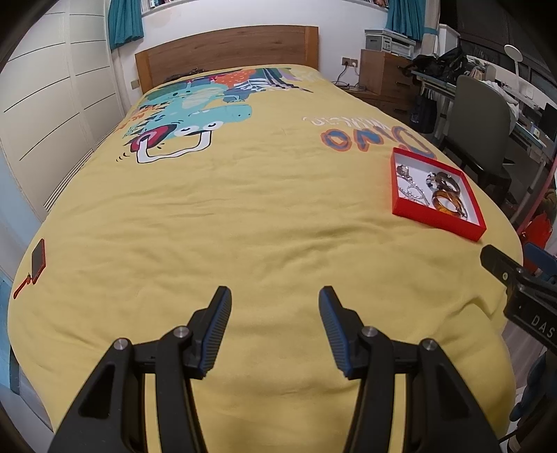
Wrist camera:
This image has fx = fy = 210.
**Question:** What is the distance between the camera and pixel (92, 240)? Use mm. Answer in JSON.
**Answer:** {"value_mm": 316}

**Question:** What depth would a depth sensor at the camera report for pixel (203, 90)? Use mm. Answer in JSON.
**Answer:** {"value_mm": 1057}

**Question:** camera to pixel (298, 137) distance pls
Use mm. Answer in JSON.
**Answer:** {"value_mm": 502}

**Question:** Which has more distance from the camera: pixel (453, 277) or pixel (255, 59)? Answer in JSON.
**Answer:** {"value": "pixel (255, 59)"}

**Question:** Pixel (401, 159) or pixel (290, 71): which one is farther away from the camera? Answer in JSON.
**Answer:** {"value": "pixel (290, 71)"}

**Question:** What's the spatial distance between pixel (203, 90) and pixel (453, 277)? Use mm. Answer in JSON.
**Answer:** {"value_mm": 1455}

